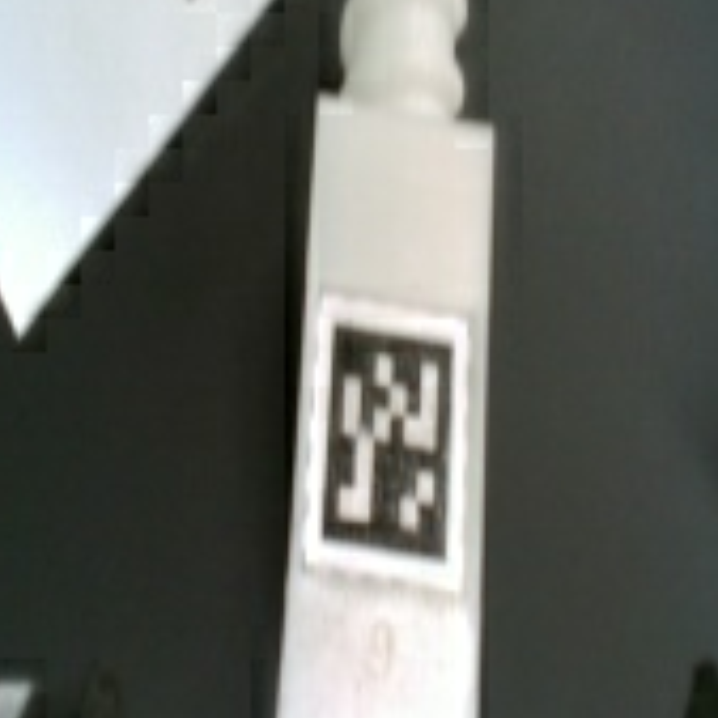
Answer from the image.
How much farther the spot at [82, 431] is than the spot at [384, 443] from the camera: 1.1 in.
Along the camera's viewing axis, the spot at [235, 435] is 5.4 in out.
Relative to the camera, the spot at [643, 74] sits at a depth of 5.9 in.
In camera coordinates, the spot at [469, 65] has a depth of 5.9 in.
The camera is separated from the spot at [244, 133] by 5.7 in.
